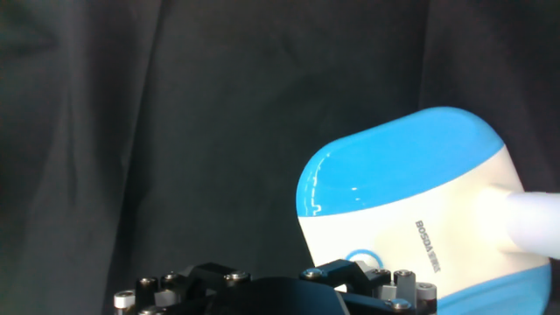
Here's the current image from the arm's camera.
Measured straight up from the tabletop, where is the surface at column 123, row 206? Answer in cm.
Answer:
It's 0.0 centimetres up.
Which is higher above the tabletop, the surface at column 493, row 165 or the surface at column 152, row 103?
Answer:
It's the surface at column 493, row 165.
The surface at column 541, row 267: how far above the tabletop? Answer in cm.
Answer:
It's 2.6 centimetres up.
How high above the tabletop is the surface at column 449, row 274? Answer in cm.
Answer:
Its height is 3.3 centimetres.
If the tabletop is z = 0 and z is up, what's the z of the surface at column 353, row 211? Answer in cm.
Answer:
It's 2.6 centimetres up.
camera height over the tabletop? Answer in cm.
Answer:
It's 29.2 centimetres up.
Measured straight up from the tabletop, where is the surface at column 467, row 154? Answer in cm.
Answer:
Its height is 2.6 centimetres.
